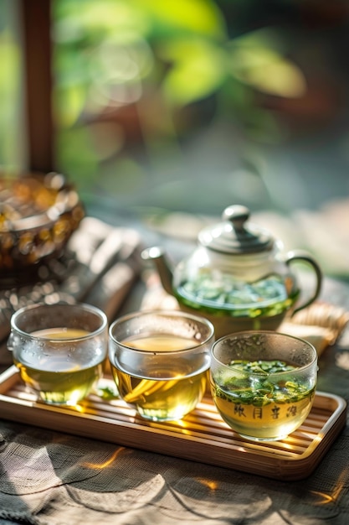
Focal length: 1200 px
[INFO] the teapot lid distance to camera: 103 cm
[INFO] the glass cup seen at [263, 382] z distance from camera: 87 cm
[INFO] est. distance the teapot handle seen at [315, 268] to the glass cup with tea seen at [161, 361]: 22 cm
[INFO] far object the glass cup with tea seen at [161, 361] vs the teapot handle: The teapot handle
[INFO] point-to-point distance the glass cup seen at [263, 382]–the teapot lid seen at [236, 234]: 19 cm
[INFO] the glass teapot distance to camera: 102 cm
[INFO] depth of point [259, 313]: 101 cm
